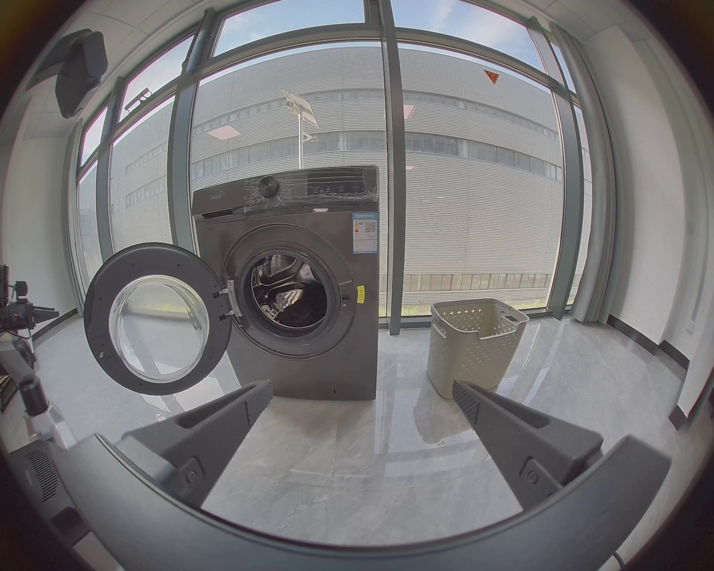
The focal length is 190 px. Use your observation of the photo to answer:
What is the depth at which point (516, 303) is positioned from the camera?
125.0 centimetres

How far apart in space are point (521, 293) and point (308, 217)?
1.59 m

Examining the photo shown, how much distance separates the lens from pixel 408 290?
119.5 cm

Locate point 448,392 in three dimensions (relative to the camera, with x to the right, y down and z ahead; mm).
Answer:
(363, 433, 676)

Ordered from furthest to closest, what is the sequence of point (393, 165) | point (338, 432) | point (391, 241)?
point (391, 241)
point (393, 165)
point (338, 432)

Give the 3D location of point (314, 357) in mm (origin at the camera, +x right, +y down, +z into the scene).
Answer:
(-150, 250, 636)

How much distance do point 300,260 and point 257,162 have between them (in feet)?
3.10

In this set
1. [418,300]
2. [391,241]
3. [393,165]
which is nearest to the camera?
[393,165]

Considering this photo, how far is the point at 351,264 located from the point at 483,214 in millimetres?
1011

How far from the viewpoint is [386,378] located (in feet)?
2.75

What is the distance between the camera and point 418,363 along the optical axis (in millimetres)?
926

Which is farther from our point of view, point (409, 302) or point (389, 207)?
point (409, 302)

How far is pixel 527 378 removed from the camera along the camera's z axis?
0.70m

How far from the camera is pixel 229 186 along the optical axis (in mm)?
460

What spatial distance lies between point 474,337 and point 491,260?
82.5 cm

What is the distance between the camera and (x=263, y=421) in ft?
1.96

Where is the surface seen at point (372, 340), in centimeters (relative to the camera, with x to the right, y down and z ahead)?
(4.5, 17.7, 60.8)

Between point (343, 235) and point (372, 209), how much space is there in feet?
0.33

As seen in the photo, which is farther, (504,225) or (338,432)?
(504,225)

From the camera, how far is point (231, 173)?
3.284 ft

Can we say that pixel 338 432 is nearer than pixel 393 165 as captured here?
Yes

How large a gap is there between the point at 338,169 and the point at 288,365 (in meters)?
0.66

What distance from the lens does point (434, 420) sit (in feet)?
1.99
